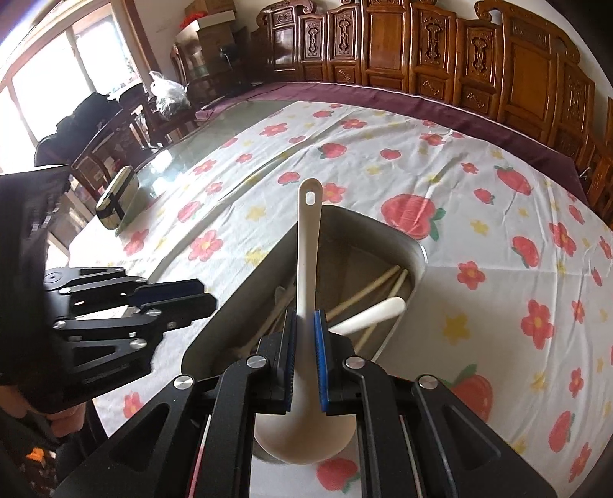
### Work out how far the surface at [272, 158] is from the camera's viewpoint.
Roughly 0.396 m.

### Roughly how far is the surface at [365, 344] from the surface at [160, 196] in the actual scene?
Roughly 0.479 m.

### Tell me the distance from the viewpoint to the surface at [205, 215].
Roughly 0.342 m.

